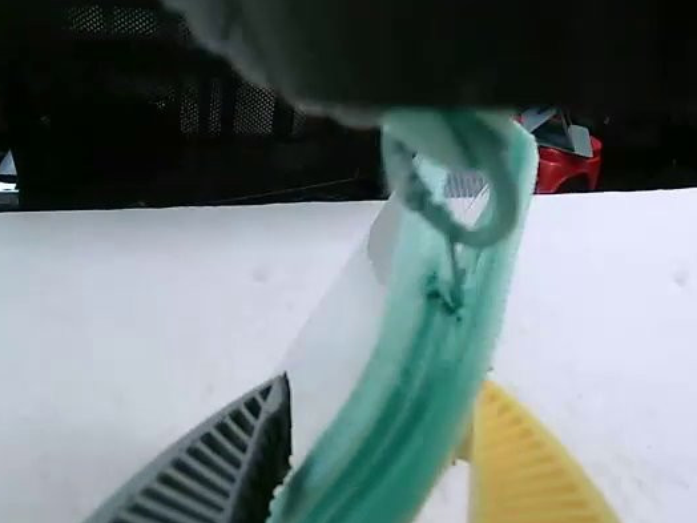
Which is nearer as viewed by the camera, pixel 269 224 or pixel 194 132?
pixel 269 224

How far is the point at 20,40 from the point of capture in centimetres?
49.4

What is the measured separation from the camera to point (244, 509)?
9.2cm

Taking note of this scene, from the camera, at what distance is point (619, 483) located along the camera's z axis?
13.15 inches

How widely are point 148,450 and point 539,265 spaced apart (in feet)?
1.15

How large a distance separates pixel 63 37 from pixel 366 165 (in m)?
0.35

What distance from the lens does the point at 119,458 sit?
30.1cm

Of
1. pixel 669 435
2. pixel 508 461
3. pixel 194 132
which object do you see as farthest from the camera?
pixel 194 132

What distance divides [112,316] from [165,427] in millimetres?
101

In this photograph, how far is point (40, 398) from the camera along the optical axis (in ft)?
1.06

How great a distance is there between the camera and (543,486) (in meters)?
0.10

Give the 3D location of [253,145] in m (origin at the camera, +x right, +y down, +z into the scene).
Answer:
(-0.102, -0.124, 0.644)

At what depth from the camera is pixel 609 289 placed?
1.636 ft

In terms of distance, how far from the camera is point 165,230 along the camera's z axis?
18.52 inches

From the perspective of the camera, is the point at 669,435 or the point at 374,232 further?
the point at 374,232

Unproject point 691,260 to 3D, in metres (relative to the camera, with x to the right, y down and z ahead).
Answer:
(0.309, -0.001, 0.558)

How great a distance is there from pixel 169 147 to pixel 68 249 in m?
0.21

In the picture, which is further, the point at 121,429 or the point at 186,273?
the point at 186,273

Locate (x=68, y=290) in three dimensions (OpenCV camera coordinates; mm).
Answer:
(-189, 20, 399)

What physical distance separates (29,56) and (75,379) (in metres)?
0.32

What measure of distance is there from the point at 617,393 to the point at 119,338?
1.054ft

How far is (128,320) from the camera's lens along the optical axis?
1.266ft

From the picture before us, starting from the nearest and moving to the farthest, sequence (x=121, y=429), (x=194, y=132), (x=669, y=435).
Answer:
1. (x=121, y=429)
2. (x=669, y=435)
3. (x=194, y=132)
